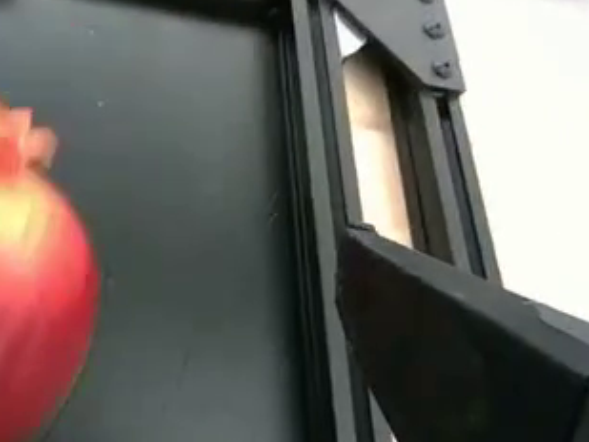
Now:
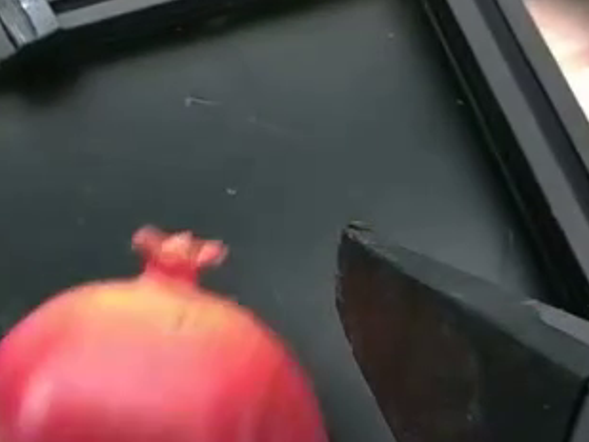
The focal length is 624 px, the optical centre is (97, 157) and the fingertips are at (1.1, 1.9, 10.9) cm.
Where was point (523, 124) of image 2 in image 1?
[315, 153]
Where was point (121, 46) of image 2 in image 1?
out of view
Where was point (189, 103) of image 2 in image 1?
[89, 34]
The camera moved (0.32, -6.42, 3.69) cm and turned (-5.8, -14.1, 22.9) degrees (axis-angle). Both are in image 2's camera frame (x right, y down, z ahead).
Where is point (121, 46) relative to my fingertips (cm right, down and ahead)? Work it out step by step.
In image 1: out of view, so can't triangulate
Depth by eye ~ 20.8 cm
Right of the camera = (x - centre x) * depth / focal length = (121 - 97) * 20.8 / 624 = 0.8 cm
Down from the camera = (y - centre y) * depth / focal length = (46 - 157) * 20.8 / 624 = -3.7 cm
From the fingertips = (right, down, depth) - fingertips = (0.8, -3.7, 20.8) - (1.1, 1.9, 10.9) = (-0.3, -5.6, 9.9) cm
Between the fingers? no
